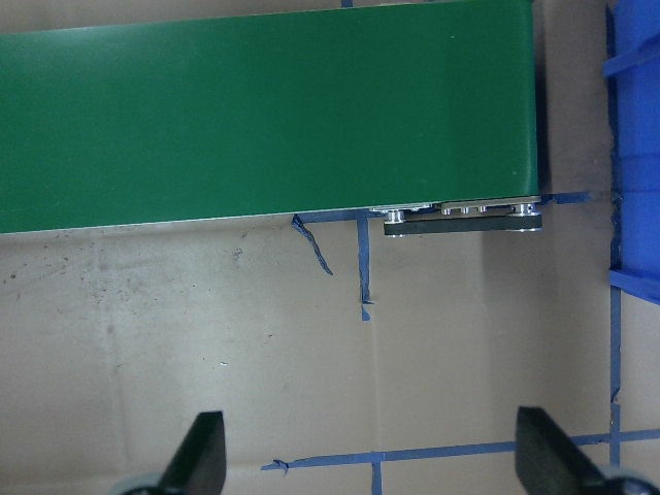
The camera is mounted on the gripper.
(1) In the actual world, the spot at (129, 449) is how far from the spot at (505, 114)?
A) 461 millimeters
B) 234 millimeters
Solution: A
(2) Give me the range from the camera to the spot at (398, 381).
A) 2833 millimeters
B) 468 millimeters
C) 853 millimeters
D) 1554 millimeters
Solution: B
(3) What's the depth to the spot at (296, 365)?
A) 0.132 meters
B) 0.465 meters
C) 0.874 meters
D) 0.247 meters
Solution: B
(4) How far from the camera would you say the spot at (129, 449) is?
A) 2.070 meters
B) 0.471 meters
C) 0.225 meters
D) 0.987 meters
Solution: B
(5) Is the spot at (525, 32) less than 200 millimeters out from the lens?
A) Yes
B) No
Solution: B
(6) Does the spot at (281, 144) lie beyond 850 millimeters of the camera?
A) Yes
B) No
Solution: B
